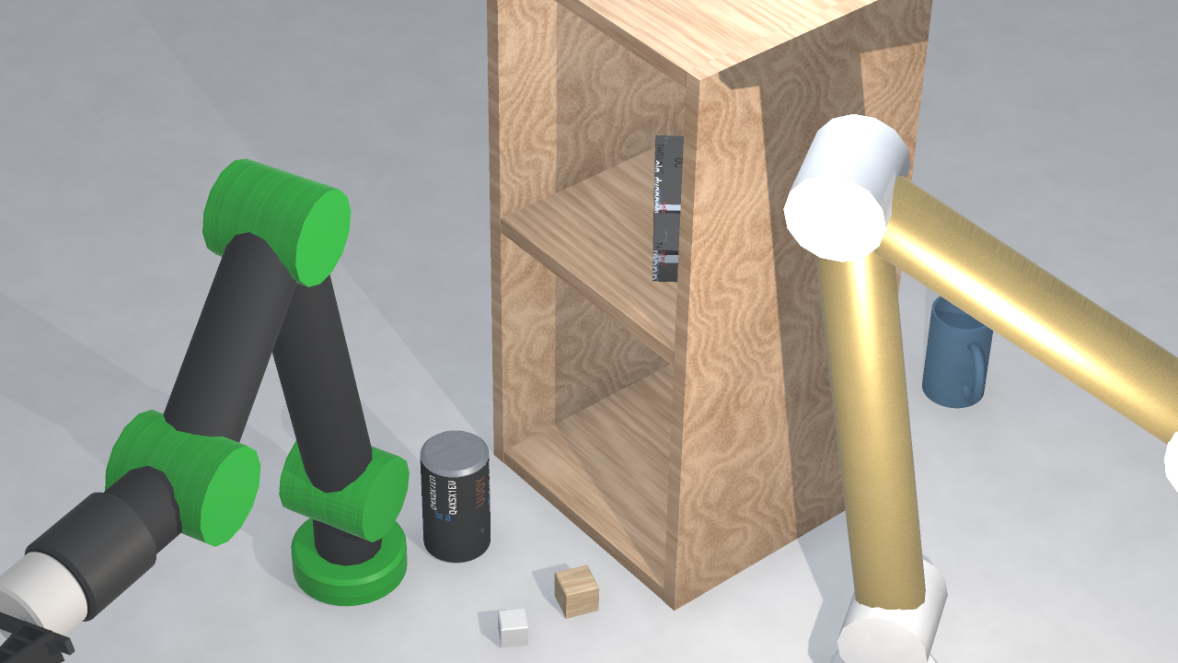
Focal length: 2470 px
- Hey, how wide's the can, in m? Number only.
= 0.06
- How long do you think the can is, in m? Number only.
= 0.13
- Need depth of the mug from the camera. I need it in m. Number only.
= 2.56
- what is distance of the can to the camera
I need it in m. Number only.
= 2.35
